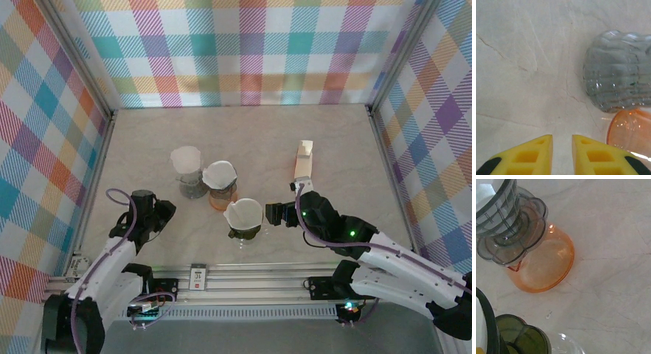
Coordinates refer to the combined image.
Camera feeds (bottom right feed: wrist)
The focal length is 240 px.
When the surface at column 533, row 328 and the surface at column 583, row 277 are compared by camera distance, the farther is the surface at column 583, row 277.
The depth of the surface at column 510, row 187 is 22.0cm.
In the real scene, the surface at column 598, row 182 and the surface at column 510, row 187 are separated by 22.5cm, point to point.
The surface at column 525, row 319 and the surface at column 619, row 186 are 25.3cm apart.
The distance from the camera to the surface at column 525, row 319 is 33.7cm.
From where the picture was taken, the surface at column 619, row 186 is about 38.0cm away.
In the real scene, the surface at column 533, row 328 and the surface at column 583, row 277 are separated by 13.8cm, point to point.
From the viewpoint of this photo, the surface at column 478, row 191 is 21.2cm away.
